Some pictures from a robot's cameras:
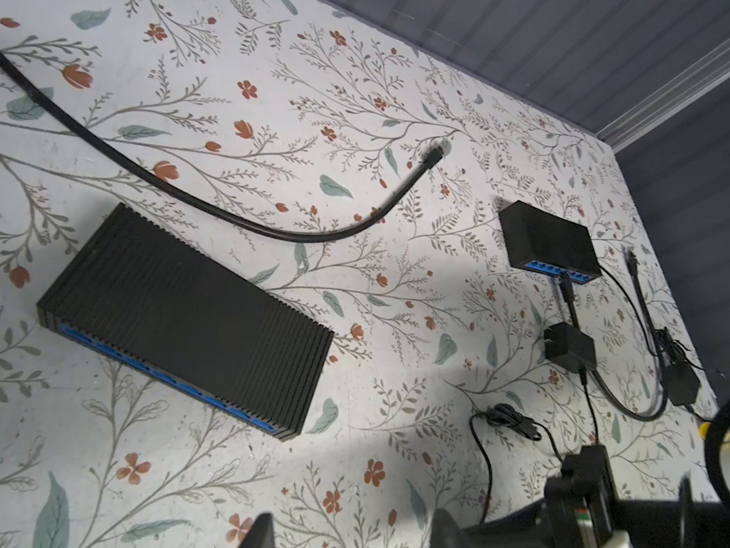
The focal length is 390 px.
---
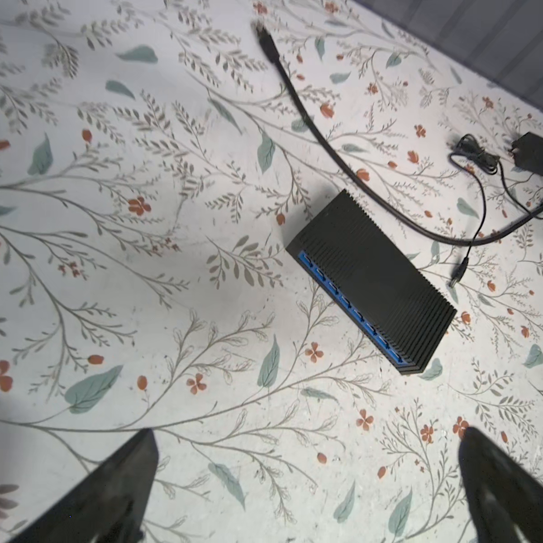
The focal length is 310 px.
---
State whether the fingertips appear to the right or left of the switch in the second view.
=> left
